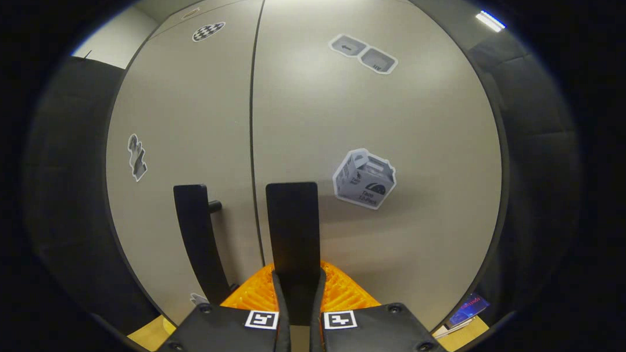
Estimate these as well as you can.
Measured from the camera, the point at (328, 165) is 13.5 cm away.
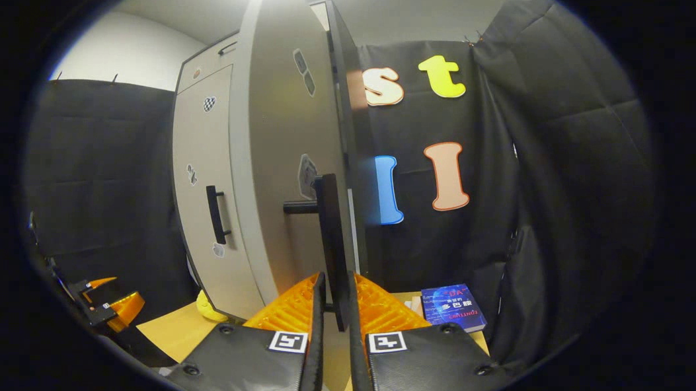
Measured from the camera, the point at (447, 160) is 74.9 cm away.
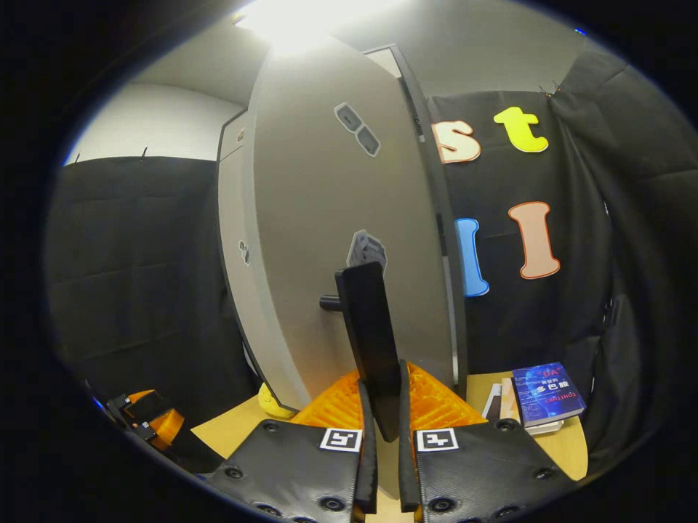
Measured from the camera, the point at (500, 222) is 60.2 cm away.
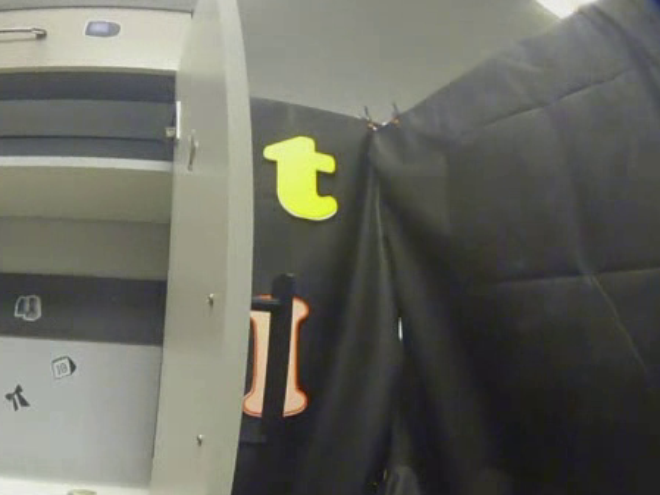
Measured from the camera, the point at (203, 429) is 25.6 cm away.
